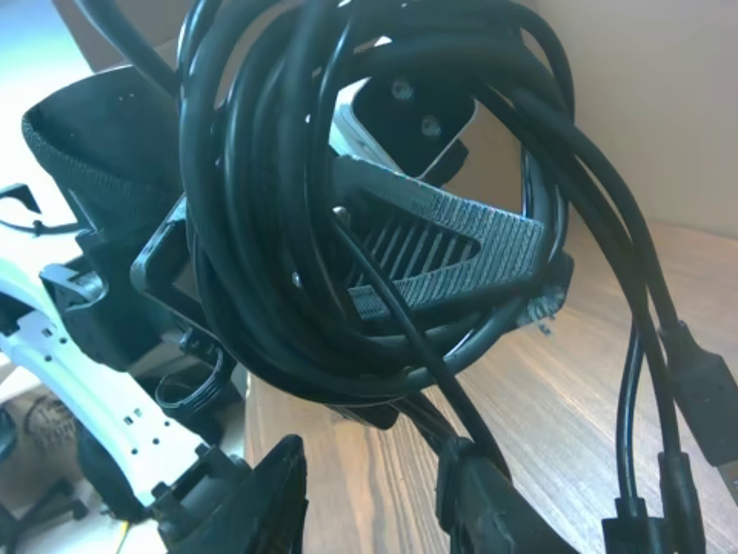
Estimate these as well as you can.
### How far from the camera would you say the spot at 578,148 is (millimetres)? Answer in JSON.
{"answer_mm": 97}

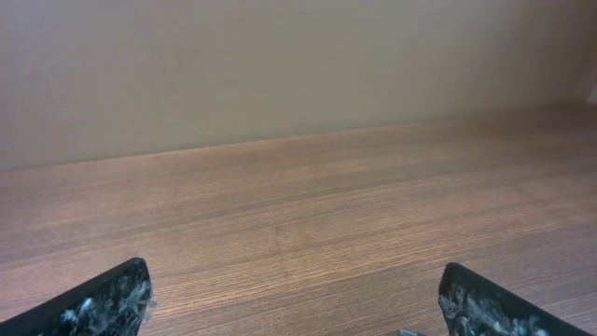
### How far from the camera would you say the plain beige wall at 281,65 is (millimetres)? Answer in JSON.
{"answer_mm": 588}

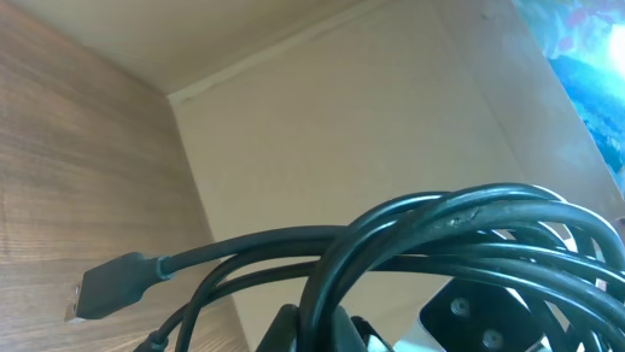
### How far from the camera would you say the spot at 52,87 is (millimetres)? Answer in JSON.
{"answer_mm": 583}

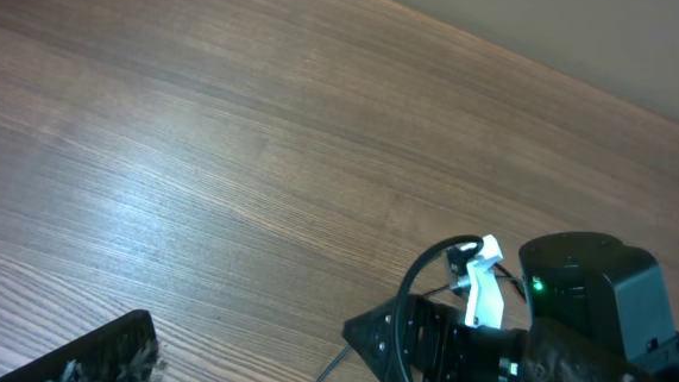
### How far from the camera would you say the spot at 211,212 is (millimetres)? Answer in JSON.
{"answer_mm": 423}

